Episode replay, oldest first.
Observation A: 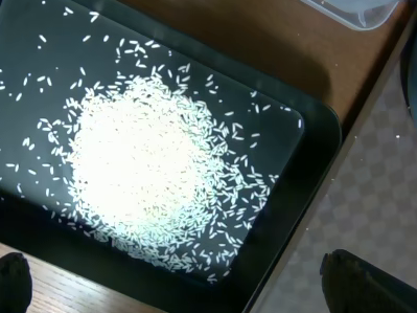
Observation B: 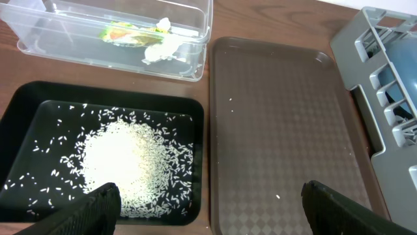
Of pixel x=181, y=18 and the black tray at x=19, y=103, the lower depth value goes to the black tray at x=19, y=103.
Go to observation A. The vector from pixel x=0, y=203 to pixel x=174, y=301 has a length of 6.3 inches.
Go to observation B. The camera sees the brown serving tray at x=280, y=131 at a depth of 15.5 inches.
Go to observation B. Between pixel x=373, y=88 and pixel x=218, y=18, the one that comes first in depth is pixel x=373, y=88.
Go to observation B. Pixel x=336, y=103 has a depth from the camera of 17.8 inches.
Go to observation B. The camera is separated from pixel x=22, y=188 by 10.9 inches.
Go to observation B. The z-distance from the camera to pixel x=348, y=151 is 15.8 inches.
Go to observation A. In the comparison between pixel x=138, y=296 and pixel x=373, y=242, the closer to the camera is pixel x=138, y=296.
